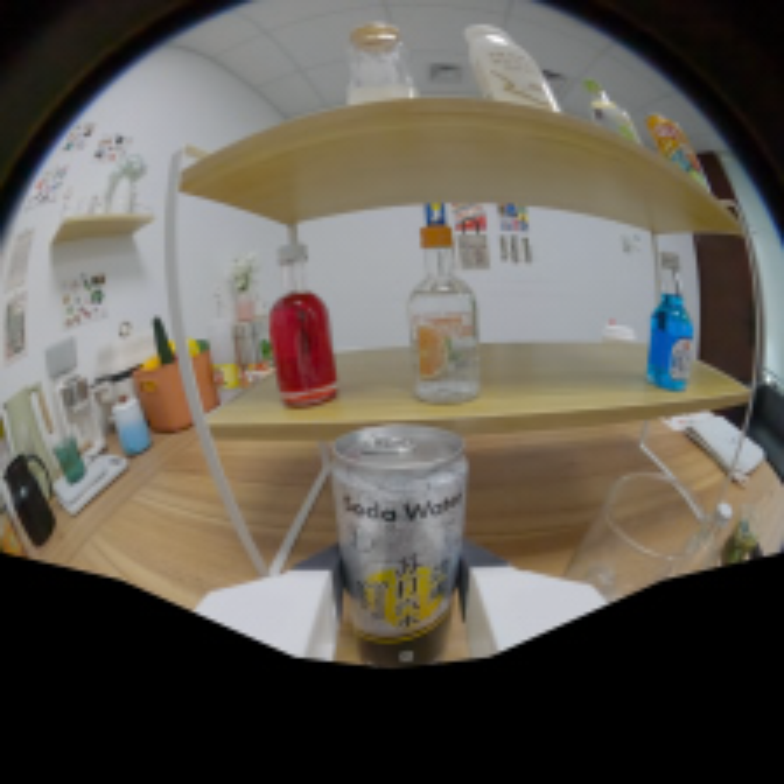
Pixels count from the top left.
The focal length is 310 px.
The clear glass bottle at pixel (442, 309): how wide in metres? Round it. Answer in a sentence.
It measures about 0.04 metres.
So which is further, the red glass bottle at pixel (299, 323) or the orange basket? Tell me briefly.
The orange basket.
